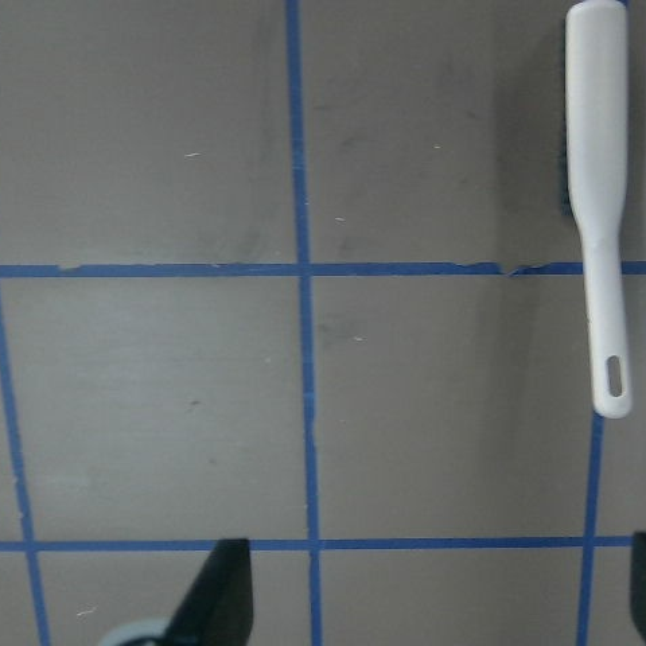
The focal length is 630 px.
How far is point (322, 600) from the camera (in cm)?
55.1
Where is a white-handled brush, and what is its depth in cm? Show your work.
Position in the image: (596, 23)
Endpoints: (572, 209), (622, 208)
Size in the image = √((622 − 572)² + (209 − 208)²) = 50 px
Actual size ≈ 3.3 cm
Distance = focal length × actual size / size in the image = 630 × 3.3 / 50 = 41.6 cm
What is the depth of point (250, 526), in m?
0.534
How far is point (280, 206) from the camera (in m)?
0.474
